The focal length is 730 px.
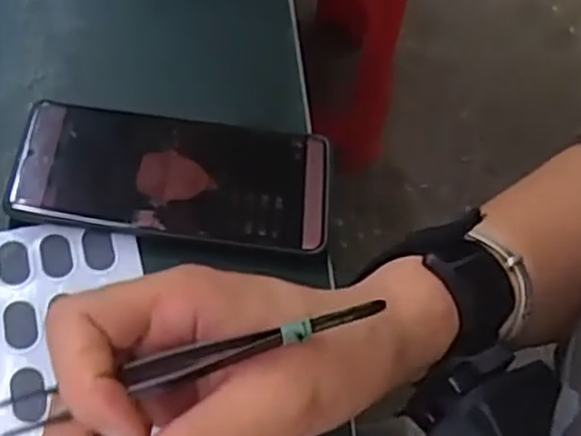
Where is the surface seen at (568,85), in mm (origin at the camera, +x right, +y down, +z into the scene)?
(492, -238, 1446)

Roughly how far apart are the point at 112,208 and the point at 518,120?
44.92 inches

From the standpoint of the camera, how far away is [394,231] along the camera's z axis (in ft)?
4.131

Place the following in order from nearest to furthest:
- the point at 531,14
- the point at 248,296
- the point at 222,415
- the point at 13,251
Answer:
1. the point at 222,415
2. the point at 248,296
3. the point at 13,251
4. the point at 531,14

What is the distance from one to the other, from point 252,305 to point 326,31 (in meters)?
1.214

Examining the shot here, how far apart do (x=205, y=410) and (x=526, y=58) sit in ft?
4.512

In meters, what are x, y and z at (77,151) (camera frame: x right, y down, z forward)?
(-0.112, -0.035, 0.375)

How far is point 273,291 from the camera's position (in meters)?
0.245

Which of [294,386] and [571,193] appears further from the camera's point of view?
[571,193]

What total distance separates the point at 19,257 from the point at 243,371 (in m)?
0.172

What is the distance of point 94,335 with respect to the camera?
0.208m

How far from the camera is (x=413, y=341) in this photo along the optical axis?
269mm

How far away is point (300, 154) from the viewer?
400 mm

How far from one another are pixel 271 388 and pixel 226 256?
0.494ft

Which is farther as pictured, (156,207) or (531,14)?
(531,14)

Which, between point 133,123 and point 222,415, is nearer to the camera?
point 222,415

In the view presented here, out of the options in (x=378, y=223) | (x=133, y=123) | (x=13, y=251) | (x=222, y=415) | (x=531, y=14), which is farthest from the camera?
(x=531, y=14)

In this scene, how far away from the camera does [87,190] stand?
1.193 feet

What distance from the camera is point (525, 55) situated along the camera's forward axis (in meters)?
1.464

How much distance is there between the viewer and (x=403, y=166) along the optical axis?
4.339 ft

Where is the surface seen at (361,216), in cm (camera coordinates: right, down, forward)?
(11.1, -0.2, 125.3)

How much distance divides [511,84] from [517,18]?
19.9 cm

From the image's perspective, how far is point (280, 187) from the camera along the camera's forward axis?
0.383m
